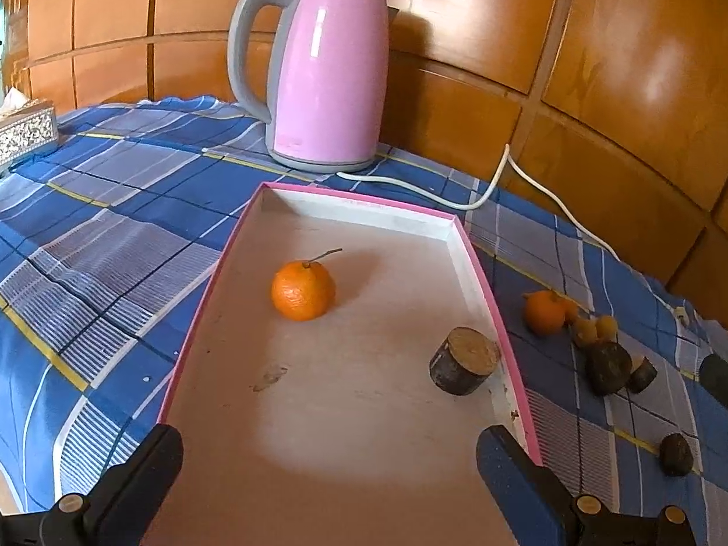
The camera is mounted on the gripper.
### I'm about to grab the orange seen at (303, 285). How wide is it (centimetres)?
4 centimetres.

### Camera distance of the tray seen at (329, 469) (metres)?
0.17 metres.

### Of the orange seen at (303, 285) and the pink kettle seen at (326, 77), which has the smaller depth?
The orange.

